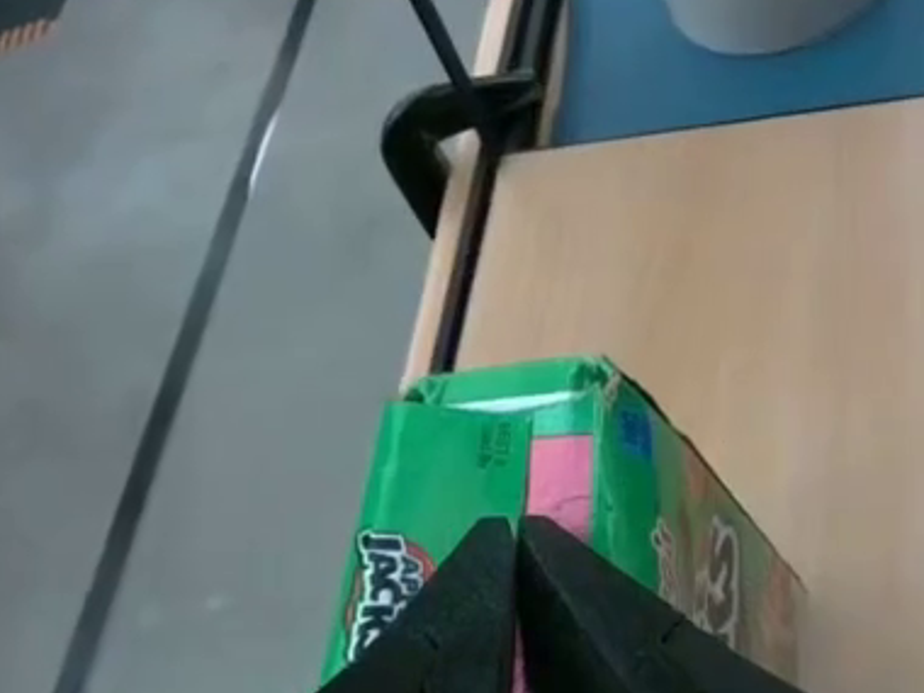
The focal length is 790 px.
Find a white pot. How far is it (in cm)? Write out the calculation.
Location: (742, 8)
Endpoints: (669, 10), (861, 10)
Size in the image = 861 - 669 = 192 px
Actual size ≈ 7.6 cm
Distance from the camera = focal length · actual size / size in the image = 790 · 7.6 / 192 = 31.3 cm
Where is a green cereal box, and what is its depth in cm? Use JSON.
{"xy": [538, 438], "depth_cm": 12.1}
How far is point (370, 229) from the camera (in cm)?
156.3
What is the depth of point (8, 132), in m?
2.40
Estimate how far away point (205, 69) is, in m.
2.07
